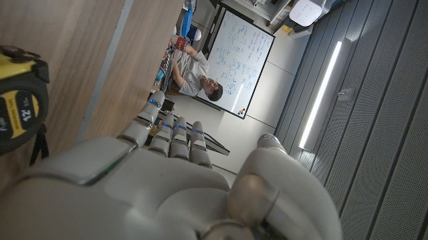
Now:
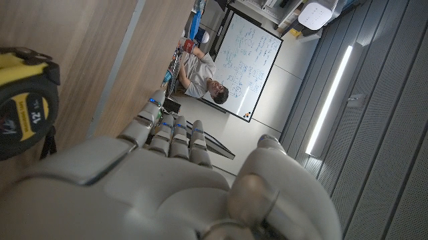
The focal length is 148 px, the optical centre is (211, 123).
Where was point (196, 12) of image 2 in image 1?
[188, 9]
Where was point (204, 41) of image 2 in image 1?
[196, 39]
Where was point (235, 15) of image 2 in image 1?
[227, 12]
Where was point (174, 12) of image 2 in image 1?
[164, 9]
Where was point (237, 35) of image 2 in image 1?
[230, 32]
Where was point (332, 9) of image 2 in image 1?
[321, 5]
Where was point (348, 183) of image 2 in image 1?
[339, 174]
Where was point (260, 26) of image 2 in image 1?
[252, 23]
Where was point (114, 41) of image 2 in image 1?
[103, 39]
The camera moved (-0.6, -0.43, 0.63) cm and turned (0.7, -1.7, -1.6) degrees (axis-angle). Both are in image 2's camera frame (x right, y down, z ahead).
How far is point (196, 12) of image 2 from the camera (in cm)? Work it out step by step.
Match in image 1: (188, 9)
Lens distortion: small, but non-square pixels can throw off triangulation
Estimated depth ≈ 81.1 cm
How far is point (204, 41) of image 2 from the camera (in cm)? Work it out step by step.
Match in image 1: (196, 39)
Lens distortion: small, but non-square pixels can throw off triangulation
Estimated depth ≈ 101.9 cm
